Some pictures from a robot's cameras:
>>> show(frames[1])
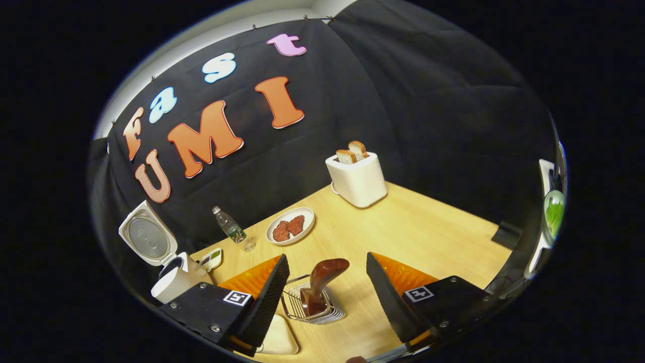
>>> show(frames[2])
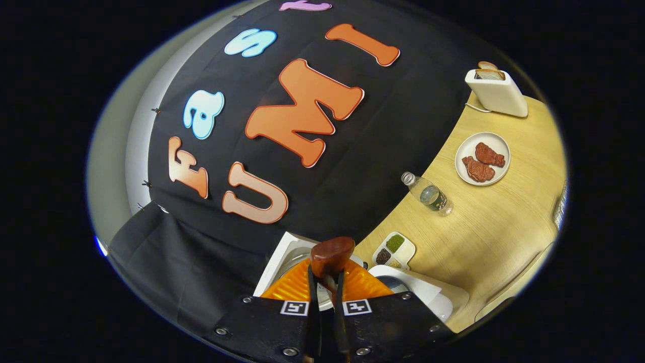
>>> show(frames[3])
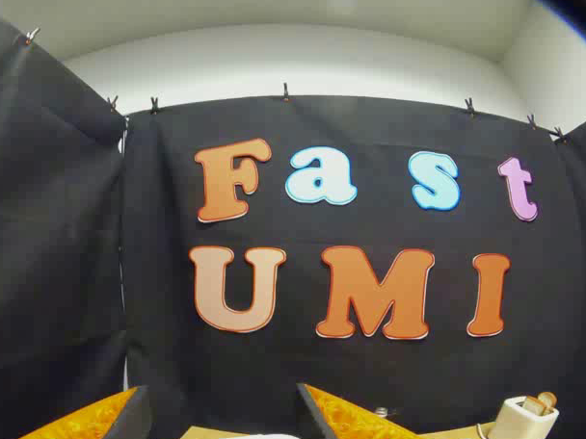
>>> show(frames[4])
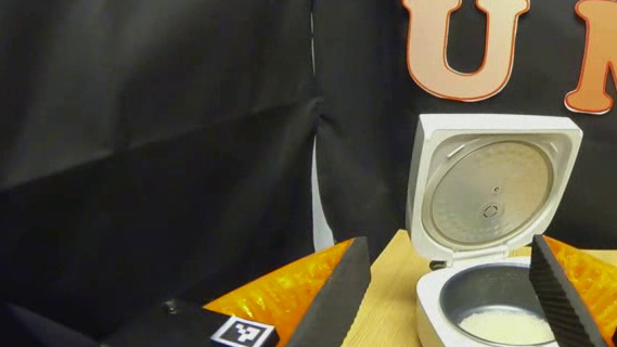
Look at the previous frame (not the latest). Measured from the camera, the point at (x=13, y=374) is 0.410 m away.
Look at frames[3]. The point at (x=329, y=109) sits 1.120 m from the camera.
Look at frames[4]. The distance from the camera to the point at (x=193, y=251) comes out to 0.726 m.
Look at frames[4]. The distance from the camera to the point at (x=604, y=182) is 0.582 m.
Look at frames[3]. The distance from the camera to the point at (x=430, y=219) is 0.948 m.
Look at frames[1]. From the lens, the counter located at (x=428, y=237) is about 0.268 m away.
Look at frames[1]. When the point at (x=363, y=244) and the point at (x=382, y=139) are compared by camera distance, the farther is the point at (x=382, y=139).
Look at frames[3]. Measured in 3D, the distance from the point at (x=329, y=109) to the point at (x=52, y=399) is 1.438 m.
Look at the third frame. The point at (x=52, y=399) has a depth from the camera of 0.508 m.
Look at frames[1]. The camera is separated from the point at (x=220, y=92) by 0.517 m.
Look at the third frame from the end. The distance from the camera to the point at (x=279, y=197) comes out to 0.658 m.
